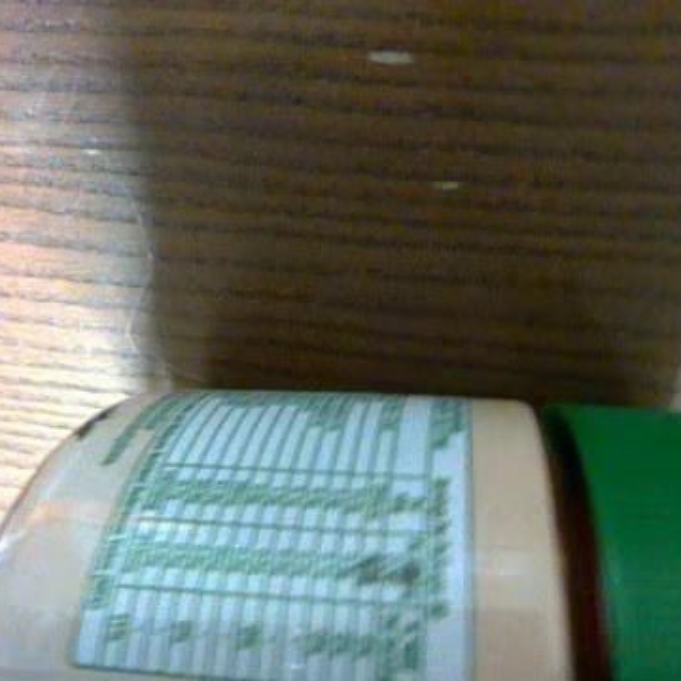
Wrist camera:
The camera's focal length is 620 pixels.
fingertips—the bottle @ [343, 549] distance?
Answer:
It's 1.6 inches.
